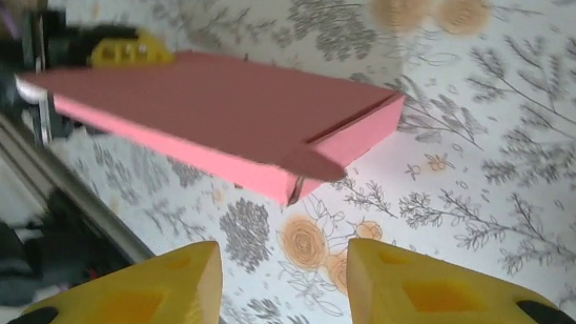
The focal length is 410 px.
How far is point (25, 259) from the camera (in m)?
0.414
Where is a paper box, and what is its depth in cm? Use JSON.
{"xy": [278, 130], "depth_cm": 18.8}
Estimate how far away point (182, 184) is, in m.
0.408
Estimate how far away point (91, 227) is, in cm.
49.9
